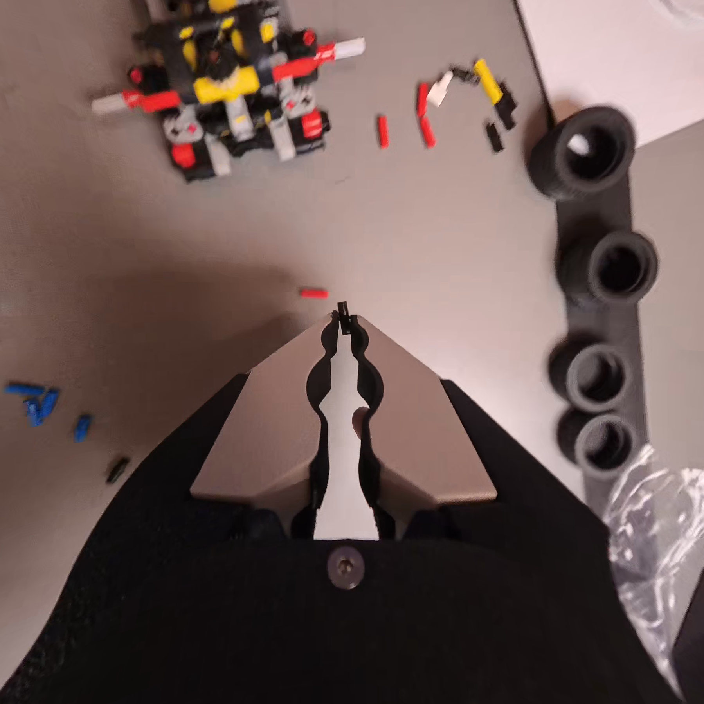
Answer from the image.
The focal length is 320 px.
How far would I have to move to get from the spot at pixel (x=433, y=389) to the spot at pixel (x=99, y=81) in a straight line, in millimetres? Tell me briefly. Estimated: 229 millimeters.
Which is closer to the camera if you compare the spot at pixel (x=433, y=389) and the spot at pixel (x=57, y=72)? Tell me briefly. The spot at pixel (x=433, y=389) is nearer the lens.
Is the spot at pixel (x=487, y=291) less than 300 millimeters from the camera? Yep
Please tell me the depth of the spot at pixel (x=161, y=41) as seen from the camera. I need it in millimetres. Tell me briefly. 114 millimeters.
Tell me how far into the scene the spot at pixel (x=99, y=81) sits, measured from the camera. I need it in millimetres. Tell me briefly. It's about 161 millimeters away.
